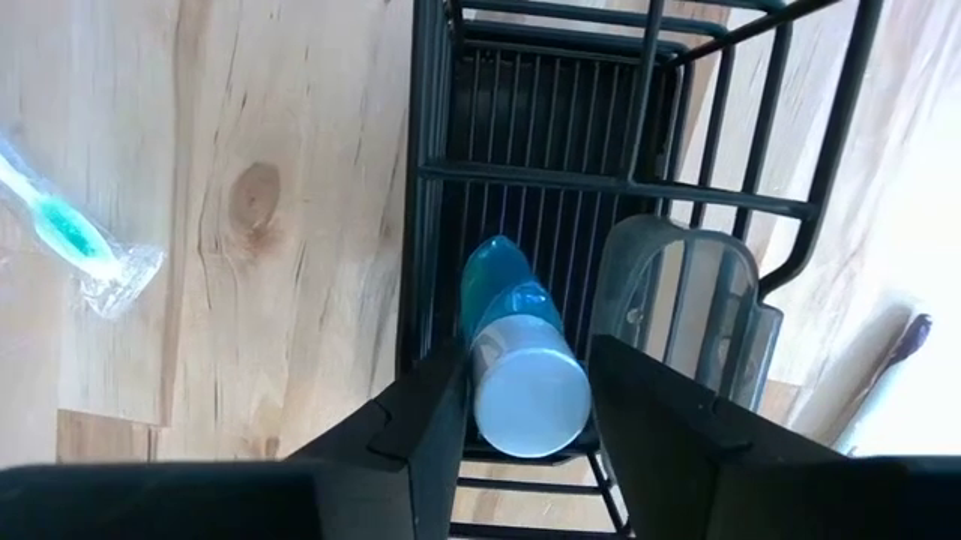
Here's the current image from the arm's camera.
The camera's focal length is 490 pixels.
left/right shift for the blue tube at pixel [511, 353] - 0.7 centimeters to the left
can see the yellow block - no
